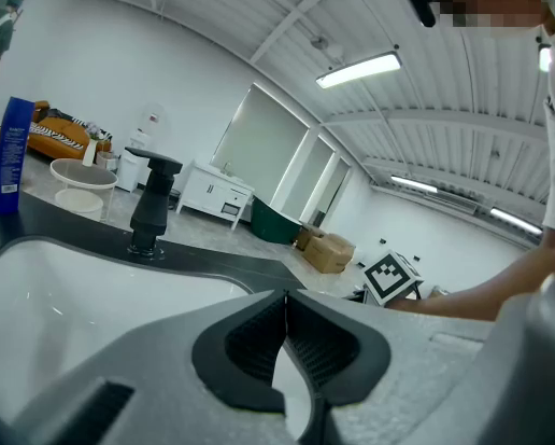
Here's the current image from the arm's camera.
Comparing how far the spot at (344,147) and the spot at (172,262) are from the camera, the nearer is the spot at (172,262).
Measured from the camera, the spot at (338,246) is 298 cm away.
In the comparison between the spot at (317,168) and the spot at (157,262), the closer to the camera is the spot at (157,262).
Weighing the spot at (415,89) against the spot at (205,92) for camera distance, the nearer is the spot at (415,89).
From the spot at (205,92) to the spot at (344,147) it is 346 cm.
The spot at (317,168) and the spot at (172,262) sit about 400 cm from each other.
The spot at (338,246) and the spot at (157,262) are 307 cm apart.
